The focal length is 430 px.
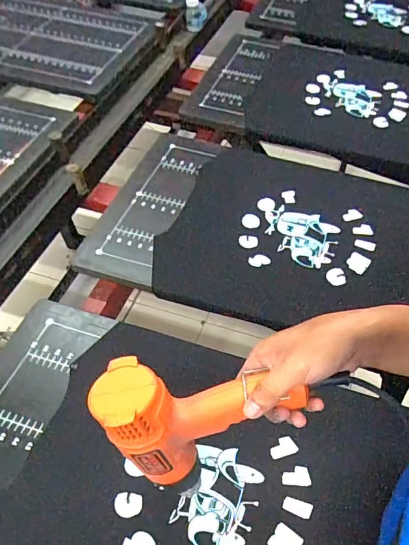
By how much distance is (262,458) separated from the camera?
1.705 ft

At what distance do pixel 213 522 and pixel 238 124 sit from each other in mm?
951

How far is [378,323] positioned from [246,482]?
0.939 feet

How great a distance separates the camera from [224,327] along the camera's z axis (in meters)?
0.71

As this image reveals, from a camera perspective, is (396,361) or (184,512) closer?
(396,361)

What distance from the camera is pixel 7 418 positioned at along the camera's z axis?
1.917 ft

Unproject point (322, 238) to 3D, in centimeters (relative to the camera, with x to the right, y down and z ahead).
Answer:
(22.3, -5.1, 79.5)

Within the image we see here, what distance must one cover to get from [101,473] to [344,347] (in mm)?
367

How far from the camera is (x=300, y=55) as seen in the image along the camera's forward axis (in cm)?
129.2

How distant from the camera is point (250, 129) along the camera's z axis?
1.16m

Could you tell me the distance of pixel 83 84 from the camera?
3.980 feet

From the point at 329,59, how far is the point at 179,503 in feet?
4.09

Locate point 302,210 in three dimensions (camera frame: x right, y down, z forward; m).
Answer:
(0.195, -0.105, 0.849)

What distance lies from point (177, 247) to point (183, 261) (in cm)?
3.7

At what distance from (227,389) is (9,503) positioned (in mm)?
346

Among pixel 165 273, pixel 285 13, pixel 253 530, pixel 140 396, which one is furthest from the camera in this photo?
pixel 285 13

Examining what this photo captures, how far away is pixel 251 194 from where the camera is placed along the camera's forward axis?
900mm

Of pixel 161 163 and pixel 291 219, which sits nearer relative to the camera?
pixel 291 219

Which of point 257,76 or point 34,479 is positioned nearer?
point 34,479

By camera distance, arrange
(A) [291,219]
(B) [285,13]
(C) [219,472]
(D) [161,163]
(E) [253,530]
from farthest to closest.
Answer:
1. (B) [285,13]
2. (D) [161,163]
3. (A) [291,219]
4. (C) [219,472]
5. (E) [253,530]

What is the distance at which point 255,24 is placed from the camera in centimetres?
140.3

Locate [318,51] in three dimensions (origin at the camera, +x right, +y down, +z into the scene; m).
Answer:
(0.324, -0.573, 1.284)

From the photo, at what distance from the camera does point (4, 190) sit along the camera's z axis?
0.90 meters
